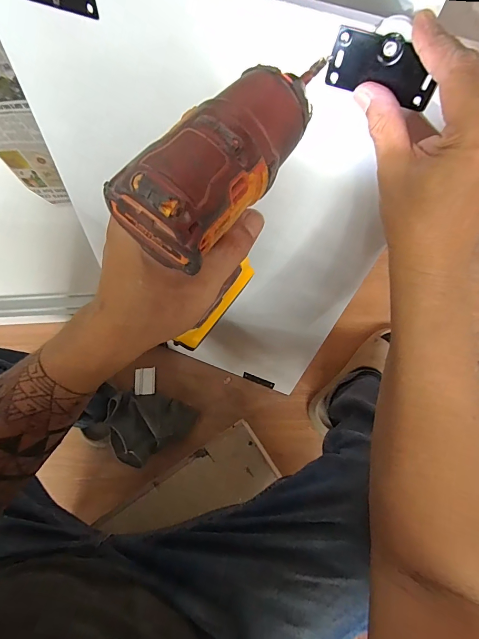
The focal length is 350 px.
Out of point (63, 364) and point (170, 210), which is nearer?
point (170, 210)

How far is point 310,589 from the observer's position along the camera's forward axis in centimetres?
31.8

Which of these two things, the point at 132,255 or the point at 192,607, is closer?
the point at 132,255

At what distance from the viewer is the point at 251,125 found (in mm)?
164

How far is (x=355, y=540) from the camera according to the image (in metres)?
0.314

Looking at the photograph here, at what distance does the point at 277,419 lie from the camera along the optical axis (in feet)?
2.632

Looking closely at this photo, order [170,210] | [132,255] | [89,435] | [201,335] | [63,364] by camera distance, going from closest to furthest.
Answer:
[170,210] < [132,255] < [63,364] < [201,335] < [89,435]

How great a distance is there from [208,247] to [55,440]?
209mm

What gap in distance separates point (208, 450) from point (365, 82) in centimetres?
50.8

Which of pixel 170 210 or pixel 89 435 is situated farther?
pixel 89 435

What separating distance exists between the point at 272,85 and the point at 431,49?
10.7 centimetres

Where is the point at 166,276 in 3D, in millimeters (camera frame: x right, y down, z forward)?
(-44, -26, 211)

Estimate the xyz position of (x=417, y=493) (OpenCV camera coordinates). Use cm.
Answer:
(12.3, 12.1, 24.2)

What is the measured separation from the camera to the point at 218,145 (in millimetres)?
155

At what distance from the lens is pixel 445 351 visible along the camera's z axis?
0.249 metres

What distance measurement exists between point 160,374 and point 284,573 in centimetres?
57.0

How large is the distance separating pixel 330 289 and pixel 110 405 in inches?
20.64

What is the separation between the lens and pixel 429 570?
0.232m

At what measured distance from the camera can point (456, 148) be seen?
0.203 m

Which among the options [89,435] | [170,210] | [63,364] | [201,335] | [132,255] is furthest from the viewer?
[89,435]

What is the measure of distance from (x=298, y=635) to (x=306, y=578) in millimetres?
45

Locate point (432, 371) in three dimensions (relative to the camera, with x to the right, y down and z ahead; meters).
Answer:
(0.137, 0.037, 0.249)

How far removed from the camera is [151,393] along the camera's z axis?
82.0 centimetres
